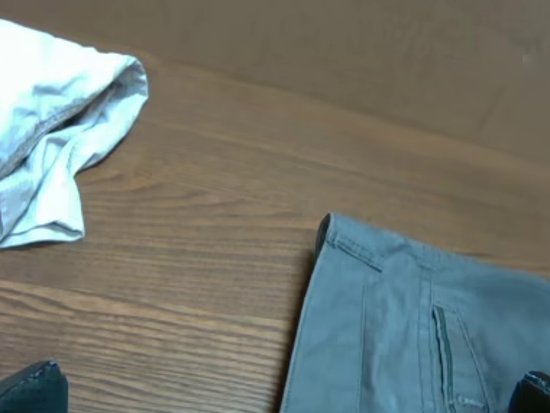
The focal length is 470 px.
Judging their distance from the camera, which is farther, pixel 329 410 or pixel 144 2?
pixel 144 2

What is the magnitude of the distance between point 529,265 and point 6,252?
1.396 feet

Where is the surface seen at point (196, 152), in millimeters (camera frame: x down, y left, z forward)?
(-47, 69, 417)

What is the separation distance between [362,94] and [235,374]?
436mm

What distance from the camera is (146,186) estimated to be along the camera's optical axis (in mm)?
361

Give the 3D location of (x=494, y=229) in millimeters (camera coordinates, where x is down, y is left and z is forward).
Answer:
(24, -223, 468)

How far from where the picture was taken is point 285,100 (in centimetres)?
56.4

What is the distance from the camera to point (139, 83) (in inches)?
17.38

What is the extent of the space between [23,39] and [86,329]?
0.926ft

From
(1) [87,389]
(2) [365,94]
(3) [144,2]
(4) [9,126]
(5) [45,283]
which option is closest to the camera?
(1) [87,389]

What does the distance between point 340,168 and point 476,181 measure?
0.186 metres

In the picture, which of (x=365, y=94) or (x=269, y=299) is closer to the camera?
(x=269, y=299)

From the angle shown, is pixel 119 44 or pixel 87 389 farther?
pixel 119 44

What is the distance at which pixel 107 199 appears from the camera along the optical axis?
0.336 m

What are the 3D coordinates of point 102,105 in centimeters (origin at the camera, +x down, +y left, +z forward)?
(-8.4, 14.3, 39.7)

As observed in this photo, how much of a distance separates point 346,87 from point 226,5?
17.3 cm

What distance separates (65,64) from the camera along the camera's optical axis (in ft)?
1.227

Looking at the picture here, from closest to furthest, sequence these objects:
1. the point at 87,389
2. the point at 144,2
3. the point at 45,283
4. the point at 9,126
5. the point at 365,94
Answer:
the point at 87,389 < the point at 45,283 < the point at 9,126 < the point at 144,2 < the point at 365,94

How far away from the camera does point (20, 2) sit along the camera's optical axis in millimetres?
518

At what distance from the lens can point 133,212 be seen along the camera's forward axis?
1.093 feet

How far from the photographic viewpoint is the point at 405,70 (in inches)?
22.77

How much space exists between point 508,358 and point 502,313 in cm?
3.5

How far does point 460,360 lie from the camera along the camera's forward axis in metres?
0.291
